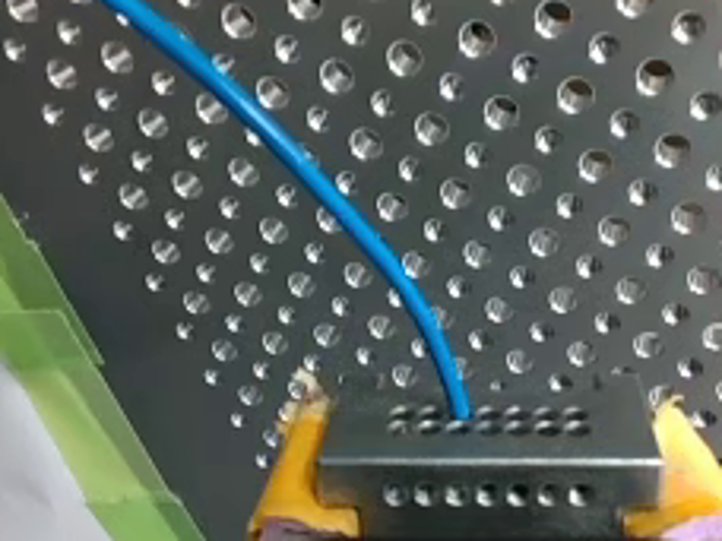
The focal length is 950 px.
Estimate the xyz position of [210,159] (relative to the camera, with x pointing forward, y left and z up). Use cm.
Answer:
(28.5, 4.3, 3.2)

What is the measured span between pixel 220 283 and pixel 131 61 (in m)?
0.07

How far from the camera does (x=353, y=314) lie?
0.30 meters

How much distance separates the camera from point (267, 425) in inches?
13.50

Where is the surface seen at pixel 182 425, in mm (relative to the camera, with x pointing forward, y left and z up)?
(357, 65, -57)

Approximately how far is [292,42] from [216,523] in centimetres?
20.9

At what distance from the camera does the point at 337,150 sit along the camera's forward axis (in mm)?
269

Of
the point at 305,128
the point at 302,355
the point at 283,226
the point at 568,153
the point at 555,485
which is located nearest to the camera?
the point at 555,485

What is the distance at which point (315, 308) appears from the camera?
11.99 inches

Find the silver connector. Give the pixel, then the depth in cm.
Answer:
(495, 441), 11.4 cm

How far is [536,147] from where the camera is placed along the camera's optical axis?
0.815ft

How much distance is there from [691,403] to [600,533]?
0.18 meters

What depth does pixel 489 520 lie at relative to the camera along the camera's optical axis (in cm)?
11.2

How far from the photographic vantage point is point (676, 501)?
10.9cm

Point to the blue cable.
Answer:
[277, 140]

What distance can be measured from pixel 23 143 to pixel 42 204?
21 millimetres

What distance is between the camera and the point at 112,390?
0.36 m

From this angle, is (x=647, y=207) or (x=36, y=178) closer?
(x=647, y=207)

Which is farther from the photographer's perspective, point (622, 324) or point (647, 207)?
point (622, 324)
